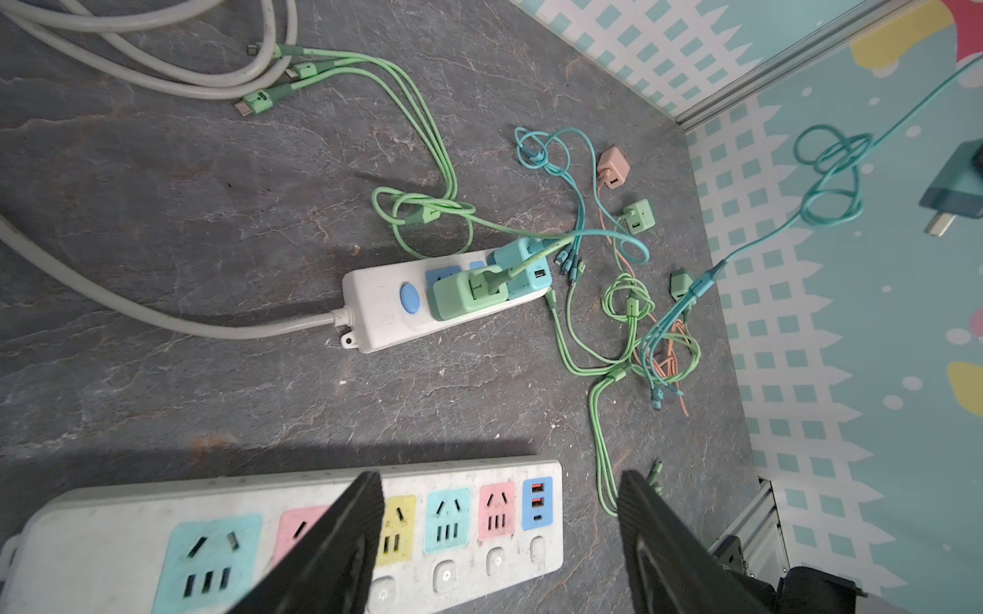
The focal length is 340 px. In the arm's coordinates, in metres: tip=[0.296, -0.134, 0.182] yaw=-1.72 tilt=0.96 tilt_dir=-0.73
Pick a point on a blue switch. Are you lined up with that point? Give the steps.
Blue switch: pixel (407, 292)
Going straight down, the gripper lands at: (332, 444)
Error right in the picture: about 0.030 m
Error up in the picture: about 0.094 m
Picture right, in the arm's axes = (cos(yaw), sin(yaw)) = (cos(-1.72), sin(-1.72)) = (-0.149, -0.989)
Picture up, in the arm's axes = (-sin(yaw), cos(yaw)) = (0.989, -0.149)
Move = error right * picture right + error up * picture up = 0.030 * (-0.149, -0.989) + 0.094 * (0.989, -0.149) = (0.088, -0.044) m
Goal = tip + move = (0.296, -0.134) + (0.088, -0.044) = (0.384, -0.178) m
Distance to move = sqrt(0.088^2 + (-0.044)^2) = 0.098 m
Lined up (within 0.02 m)? 0.098 >= 0.02, so no
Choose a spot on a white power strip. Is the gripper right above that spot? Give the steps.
White power strip: pixel (169, 546)
Going straight down, the gripper lands at: (332, 444)
Error right in the picture: about -0.070 m
Error up in the picture: about -0.033 m
Picture right, in the arm's axes = (cos(yaw), sin(yaw)) = (cos(-1.72), sin(-1.72)) = (-0.149, -0.989)
Picture up, in the arm's axes = (-sin(yaw), cos(yaw)) = (0.989, -0.149)
Move = error right * picture right + error up * picture up = -0.070 * (-0.149, -0.989) + (-0.033) * (0.989, -0.149) = (-0.022, 0.074) m
Goal = tip + move = (0.296, -0.134) + (-0.022, 0.074) = (0.274, -0.060) m
Distance to move = sqrt((-0.022)^2 + 0.074^2) = 0.077 m
Lined up (within 0.02 m)? 0.077 >= 0.02, so no
